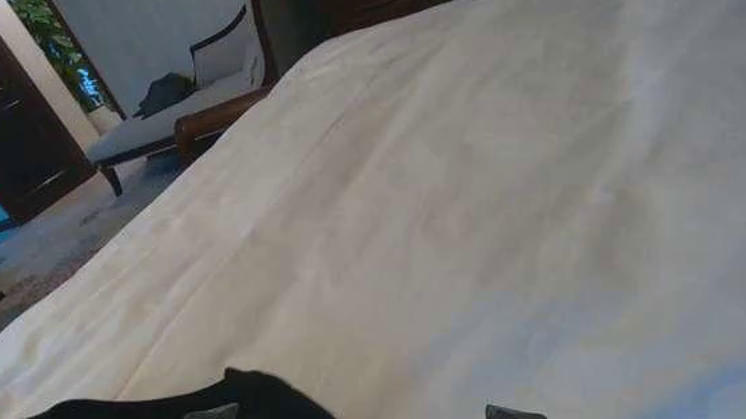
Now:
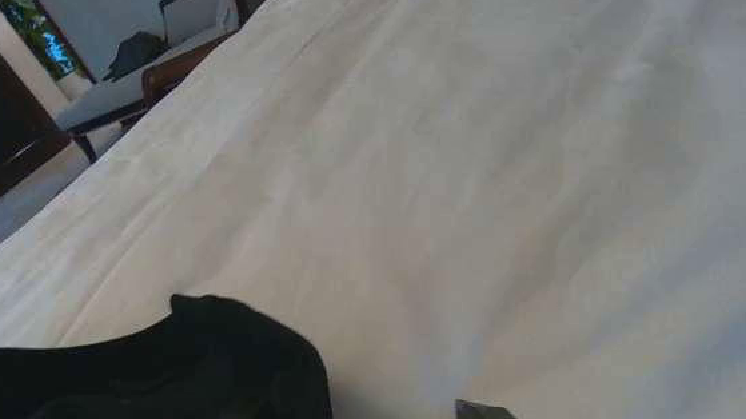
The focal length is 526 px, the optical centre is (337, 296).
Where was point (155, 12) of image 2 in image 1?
[186, 56]
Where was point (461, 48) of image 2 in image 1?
[466, 150]
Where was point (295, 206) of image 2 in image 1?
[322, 286]
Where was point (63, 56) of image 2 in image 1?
[95, 91]
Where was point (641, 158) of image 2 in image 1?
[598, 276]
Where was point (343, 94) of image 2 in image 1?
[364, 180]
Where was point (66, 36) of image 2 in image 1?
[99, 72]
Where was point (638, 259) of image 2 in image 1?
[587, 363]
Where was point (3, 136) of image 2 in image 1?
[34, 165]
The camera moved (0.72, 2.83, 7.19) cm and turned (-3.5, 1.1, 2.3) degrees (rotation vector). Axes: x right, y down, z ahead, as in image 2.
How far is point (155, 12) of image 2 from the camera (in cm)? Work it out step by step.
Match in image 1: (186, 56)
Lens distortion: small
Corrected for the turn = (186, 56) rotated by (3.5, -1.1, -2.3) degrees = (160, 21)
Shift in y = 21 − 12 = 9 px, too small to triangulate
Depth by eye ≈ 341.1 cm
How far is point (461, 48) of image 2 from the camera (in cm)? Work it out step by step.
Match in image 1: (466, 150)
Lens distortion: small
Corrected for the turn = (466, 150) rotated by (3.5, -1.1, -2.3) degrees = (451, 111)
Shift in y = 111 − 48 = 63 px
Pixels from centre = 111 − 296 = -185 px
Depth = (focal length × move down − pixels from centre × move ahead) ÷ shift = (526 × 2.83 − (-185) × 7.19) ÷ 63 = (1488.58 − (-1330.15)) ÷ 63 = 2818.73 ÷ 63 = 44.7 cm
